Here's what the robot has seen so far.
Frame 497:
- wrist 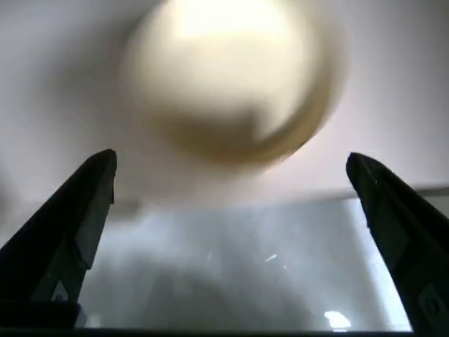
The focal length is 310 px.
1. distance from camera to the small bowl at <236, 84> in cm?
20.4
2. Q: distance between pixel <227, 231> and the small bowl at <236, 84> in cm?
44.2
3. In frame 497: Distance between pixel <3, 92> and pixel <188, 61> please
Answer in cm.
13.6
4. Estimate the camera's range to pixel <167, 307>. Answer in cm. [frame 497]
60.6
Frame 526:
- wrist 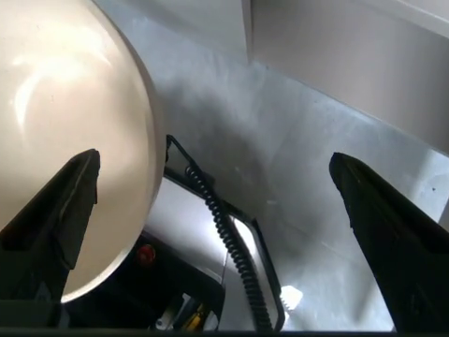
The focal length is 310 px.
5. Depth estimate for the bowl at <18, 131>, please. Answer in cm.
18.0
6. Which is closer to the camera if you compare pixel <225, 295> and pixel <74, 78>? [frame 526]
pixel <74, 78>
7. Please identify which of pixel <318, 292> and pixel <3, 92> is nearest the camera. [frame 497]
pixel <3, 92>
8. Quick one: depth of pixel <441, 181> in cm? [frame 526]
60.5
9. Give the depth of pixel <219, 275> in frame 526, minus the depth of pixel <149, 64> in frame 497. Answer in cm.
22.7
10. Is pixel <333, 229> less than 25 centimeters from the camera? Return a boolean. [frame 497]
false
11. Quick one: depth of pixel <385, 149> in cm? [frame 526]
61.1
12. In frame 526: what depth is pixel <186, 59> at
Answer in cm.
64.8
